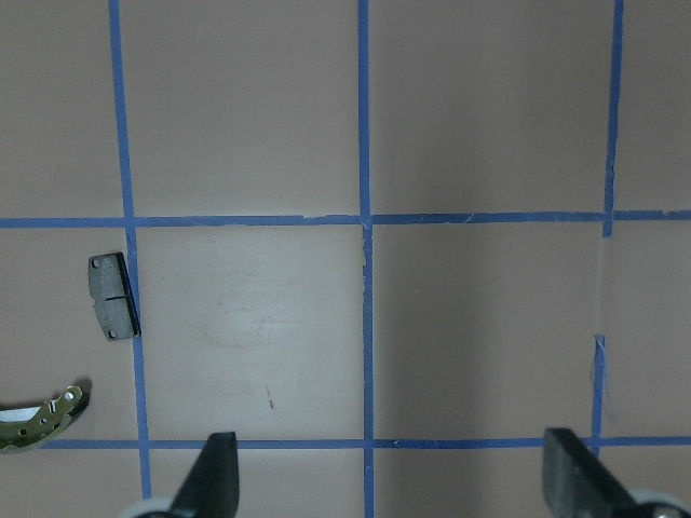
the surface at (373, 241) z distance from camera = 507mm
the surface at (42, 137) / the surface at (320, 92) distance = 281mm
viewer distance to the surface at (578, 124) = 490mm
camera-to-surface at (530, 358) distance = 521mm
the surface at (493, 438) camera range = 533mm
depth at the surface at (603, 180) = 497mm
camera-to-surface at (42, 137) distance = 498mm
